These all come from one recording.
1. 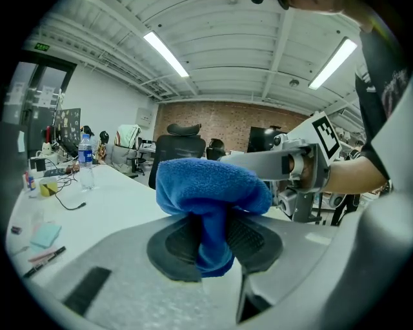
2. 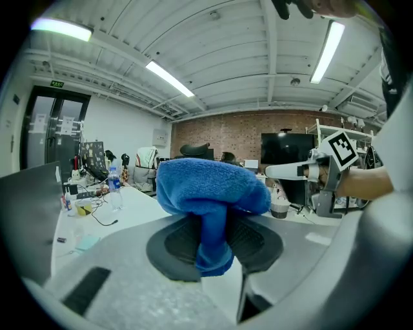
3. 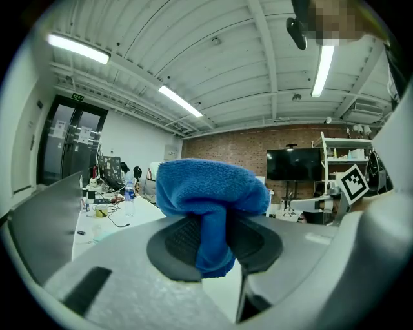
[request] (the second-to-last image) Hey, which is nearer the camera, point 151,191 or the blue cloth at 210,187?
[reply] blue cloth at 210,187
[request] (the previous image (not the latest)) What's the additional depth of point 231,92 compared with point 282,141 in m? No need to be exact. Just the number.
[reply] 0.4
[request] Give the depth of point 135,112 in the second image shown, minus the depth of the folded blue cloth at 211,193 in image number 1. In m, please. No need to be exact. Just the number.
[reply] 2.5
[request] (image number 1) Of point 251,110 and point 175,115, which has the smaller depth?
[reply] point 251,110
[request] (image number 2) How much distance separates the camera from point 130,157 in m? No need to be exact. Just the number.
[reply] 2.6
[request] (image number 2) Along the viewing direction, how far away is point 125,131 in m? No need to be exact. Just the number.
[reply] 2.4
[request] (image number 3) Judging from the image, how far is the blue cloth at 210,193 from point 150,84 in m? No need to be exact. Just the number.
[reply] 2.4
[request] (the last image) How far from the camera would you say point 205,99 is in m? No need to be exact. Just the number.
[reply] 2.2
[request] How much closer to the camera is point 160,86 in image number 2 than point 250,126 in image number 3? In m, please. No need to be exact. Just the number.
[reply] 0.7
